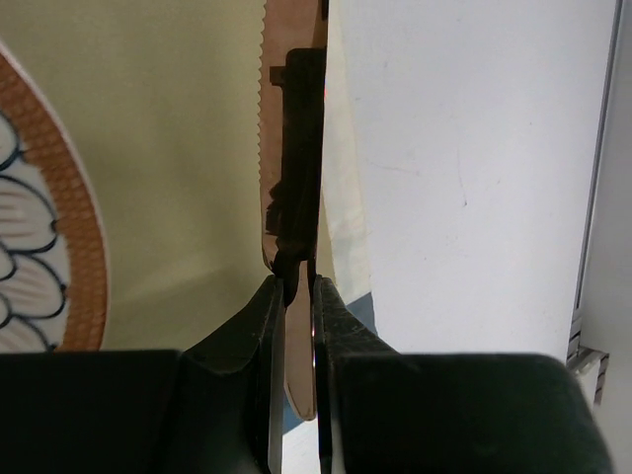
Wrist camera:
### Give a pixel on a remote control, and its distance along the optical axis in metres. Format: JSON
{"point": null, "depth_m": null}

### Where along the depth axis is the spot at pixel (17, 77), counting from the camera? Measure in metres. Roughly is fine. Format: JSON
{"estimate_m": 0.09}

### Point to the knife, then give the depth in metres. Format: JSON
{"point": [296, 25], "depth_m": 0.10}

